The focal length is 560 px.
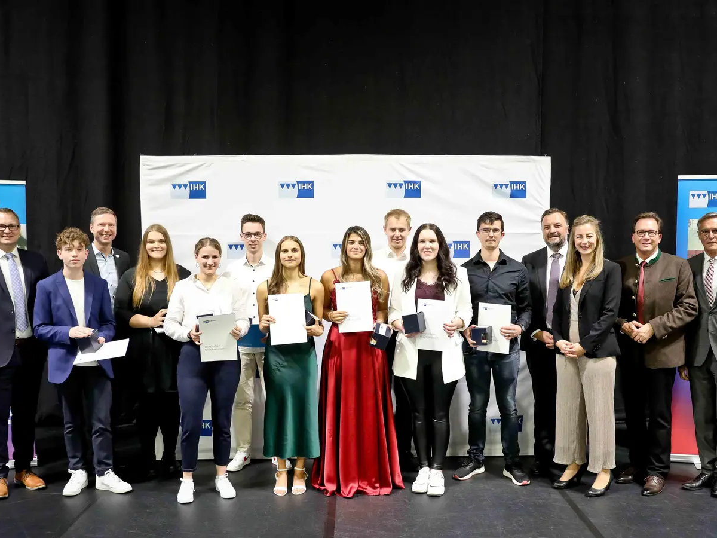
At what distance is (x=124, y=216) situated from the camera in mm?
5327

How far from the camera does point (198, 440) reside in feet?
11.6

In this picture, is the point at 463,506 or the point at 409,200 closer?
the point at 463,506

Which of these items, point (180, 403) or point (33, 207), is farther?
point (33, 207)

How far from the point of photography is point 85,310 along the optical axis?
3557 mm

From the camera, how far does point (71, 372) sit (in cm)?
356

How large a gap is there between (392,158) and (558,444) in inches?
95.8

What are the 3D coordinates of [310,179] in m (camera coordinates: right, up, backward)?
(-0.39, 0.72, -4.51)

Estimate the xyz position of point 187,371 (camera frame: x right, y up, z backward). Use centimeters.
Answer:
(-106, -63, -348)

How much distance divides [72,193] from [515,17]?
4.46 m

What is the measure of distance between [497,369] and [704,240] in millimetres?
1603

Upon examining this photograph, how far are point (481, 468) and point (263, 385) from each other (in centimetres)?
176

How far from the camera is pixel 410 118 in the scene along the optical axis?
17.7 ft

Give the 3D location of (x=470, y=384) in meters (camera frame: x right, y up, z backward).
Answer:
(0.77, -0.79, -3.87)

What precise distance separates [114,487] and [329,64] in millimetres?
3996

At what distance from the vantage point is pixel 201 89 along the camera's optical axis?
529 cm

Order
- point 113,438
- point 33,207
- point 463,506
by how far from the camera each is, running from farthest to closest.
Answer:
point 33,207 → point 113,438 → point 463,506

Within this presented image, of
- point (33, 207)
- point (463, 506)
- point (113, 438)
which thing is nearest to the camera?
point (463, 506)

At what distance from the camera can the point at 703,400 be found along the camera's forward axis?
3718 mm

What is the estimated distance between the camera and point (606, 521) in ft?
10.6

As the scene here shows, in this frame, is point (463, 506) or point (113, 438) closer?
point (463, 506)

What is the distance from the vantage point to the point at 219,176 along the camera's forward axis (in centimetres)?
449

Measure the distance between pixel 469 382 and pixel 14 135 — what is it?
4.57m
